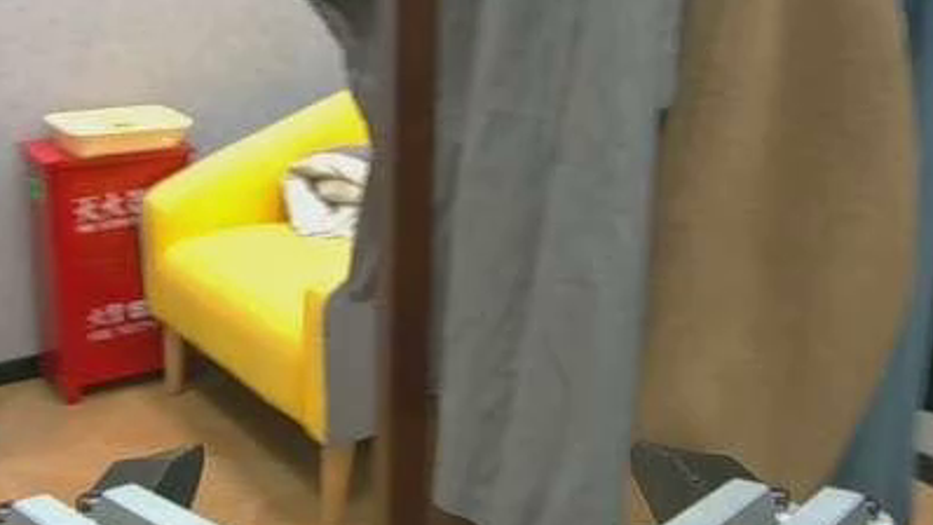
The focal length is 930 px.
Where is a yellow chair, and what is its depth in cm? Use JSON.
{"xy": [247, 275], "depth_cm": 185.9}
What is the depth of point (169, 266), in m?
2.060
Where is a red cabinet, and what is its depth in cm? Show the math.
Position in the image: (106, 258)
Edges: (98, 384), (106, 159)
Span in the image = √((106 − 98)² + (384 − 159)²) = 225 px
Actual span ≈ 54.1 cm
Distance = focal length × actual span / span in the image = 930 × 54.1 / 225 = 223.6 cm
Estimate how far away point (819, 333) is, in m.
0.468
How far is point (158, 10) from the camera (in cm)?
225.0
